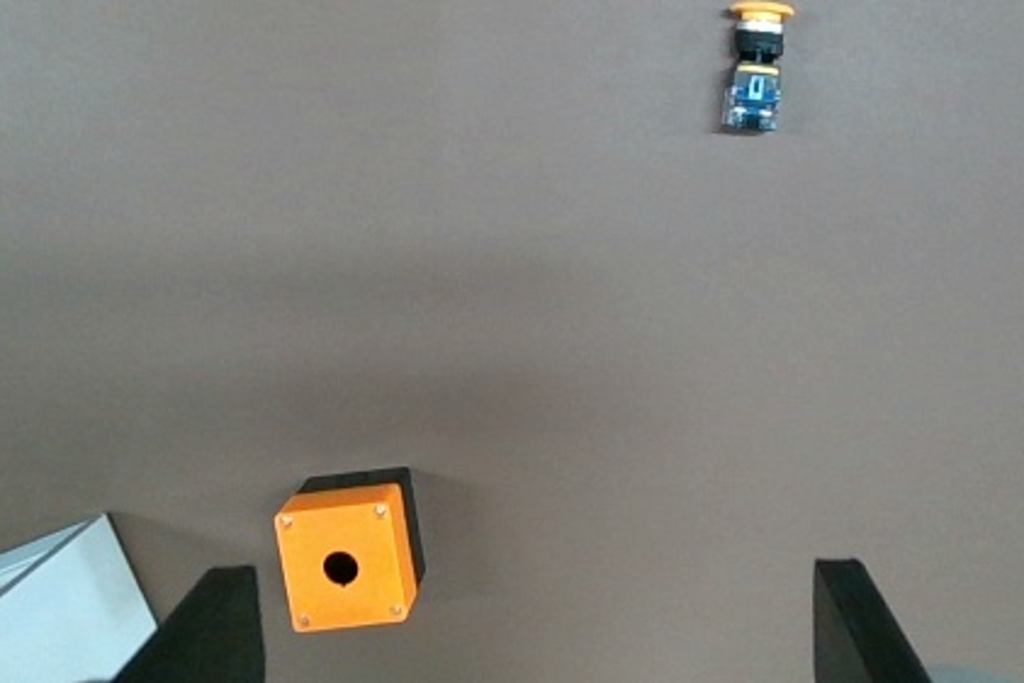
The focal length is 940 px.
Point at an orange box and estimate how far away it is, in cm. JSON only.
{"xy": [353, 562], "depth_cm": 58.8}
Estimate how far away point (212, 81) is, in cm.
60.7
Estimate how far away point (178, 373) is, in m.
0.629
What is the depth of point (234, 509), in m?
0.639
